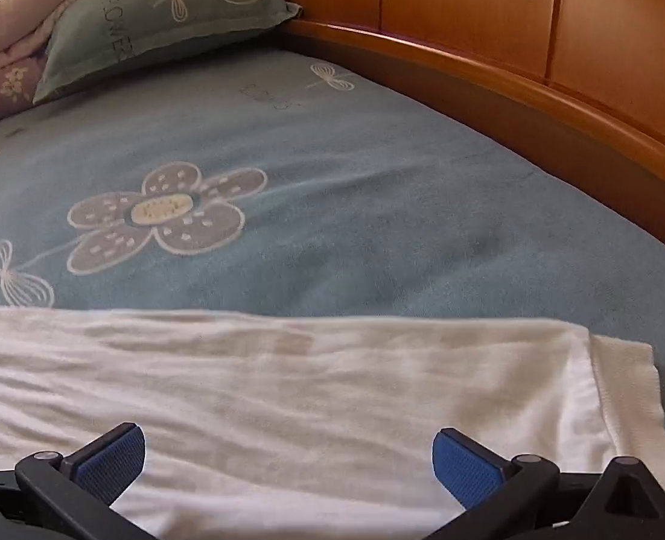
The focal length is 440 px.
**Question:** Tell me if the white garment near (246, 394) is nearer to the camera than 3 inches.
**Answer:** no

**Question:** What distance separates the spot at pixel (277, 363) from the camera?
**Answer:** From the look of it, the spot at pixel (277, 363) is 7.3 inches from the camera.

**Question:** how far apart the spot at pixel (277, 363) and the white garment near (246, 394)
**Answer:** The segment joining the spot at pixel (277, 363) and the white garment near (246, 394) has a length of 0.8 inches.

**Question:** Of the two, the spot at pixel (90, 150) and the spot at pixel (267, 234), which one is farther back?
**Answer:** Checking the spot at pixel (90, 150) against the spot at pixel (267, 234), the farther from the camera turns out to be the spot at pixel (90, 150).

**Question:** Which one's further back, the spot at pixel (362, 172) or the spot at pixel (74, 63)?
**Answer:** For the spot at pixel (362, 172) versus the spot at pixel (74, 63), the deeper object is the spot at pixel (74, 63).

**Question:** Can you tell if the spot at pixel (520, 25) is more than 30 inches away from the camera?
**Answer:** no

